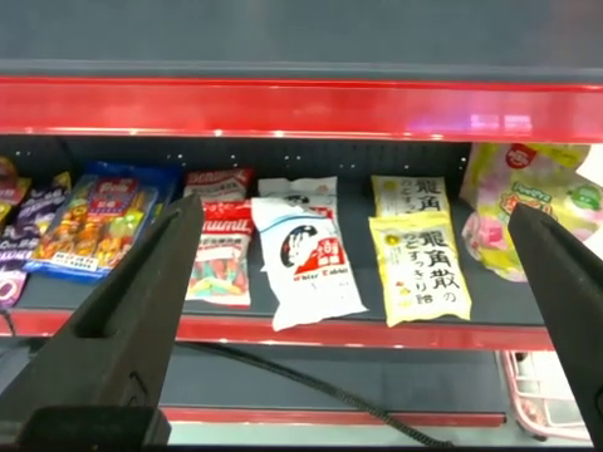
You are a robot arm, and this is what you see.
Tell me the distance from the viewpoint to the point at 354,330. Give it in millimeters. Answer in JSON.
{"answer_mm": 528}

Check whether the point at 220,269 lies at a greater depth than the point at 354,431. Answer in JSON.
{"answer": false}

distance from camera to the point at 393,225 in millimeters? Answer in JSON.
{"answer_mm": 599}

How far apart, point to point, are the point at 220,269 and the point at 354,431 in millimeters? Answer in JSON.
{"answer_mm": 470}

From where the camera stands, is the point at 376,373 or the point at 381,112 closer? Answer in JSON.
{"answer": "point at 381,112"}

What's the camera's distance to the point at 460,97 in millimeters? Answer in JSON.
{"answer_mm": 247}

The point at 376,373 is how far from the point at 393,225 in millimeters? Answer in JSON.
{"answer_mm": 354}

